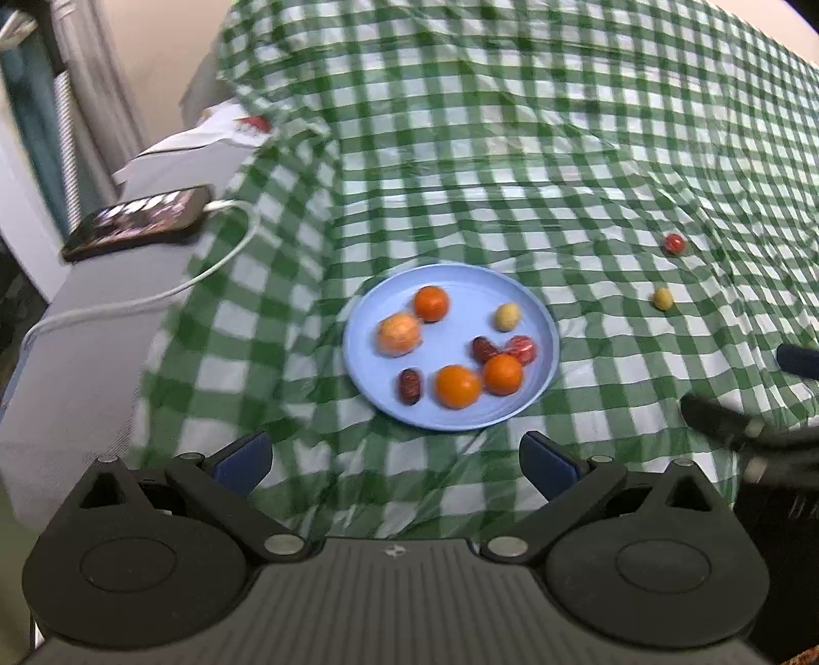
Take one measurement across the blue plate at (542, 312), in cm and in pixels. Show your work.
True span: about 20.2 cm
Opposite edges: (342, 347), (559, 347)
Span in the image = 559 - 342 = 217 px
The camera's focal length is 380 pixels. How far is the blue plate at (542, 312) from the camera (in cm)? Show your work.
Depth = focal length * true span / span in the image = 380 * 20.2 / 217 = 35.4 cm
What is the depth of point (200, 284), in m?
0.273
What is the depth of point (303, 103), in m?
0.540
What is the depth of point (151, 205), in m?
0.290
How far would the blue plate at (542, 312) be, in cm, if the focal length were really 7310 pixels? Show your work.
Depth = focal length * true span / span in the image = 7310 * 20.2 / 217 = 680.5 cm
